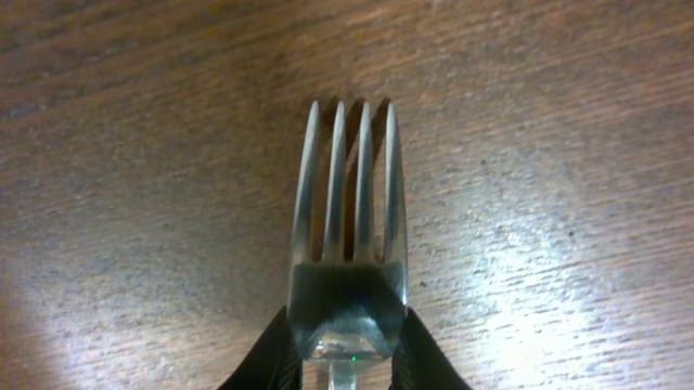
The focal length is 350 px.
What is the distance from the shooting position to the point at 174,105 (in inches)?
3.08

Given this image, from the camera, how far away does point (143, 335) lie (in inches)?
3.97

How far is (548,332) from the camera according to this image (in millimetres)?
99

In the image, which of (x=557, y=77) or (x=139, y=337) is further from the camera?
(x=139, y=337)

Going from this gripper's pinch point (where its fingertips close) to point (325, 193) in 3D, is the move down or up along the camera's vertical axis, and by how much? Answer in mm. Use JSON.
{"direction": "up", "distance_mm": 35}

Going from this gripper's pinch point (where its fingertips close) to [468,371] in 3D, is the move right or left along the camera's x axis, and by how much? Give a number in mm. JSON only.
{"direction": "right", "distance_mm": 37}

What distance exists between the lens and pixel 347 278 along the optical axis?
7.7cm

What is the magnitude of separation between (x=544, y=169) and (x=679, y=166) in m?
0.032

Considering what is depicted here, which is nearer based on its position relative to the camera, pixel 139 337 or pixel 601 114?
pixel 601 114

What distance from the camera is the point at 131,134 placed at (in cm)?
8.1

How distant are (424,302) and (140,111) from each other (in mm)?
85

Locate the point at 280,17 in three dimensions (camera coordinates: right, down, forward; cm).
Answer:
(-1.3, -3.6, 7.2)

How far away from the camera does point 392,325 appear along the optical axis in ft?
0.252

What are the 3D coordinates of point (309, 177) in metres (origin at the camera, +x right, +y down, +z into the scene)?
(-0.008, -0.004, 0.080)

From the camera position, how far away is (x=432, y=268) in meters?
0.092

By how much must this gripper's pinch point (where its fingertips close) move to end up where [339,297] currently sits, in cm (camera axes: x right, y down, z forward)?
(-0.1, -1.2, -1.8)

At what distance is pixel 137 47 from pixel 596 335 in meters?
0.139

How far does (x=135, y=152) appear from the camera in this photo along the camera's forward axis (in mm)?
82

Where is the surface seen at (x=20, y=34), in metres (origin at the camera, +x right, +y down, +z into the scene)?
(-0.068, -0.034, 0.073)

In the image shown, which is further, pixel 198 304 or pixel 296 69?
pixel 198 304

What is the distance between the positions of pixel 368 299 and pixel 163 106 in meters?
0.062

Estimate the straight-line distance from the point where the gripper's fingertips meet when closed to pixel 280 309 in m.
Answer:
0.018

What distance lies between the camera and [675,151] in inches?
3.19

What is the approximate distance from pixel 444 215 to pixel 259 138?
0.048 meters
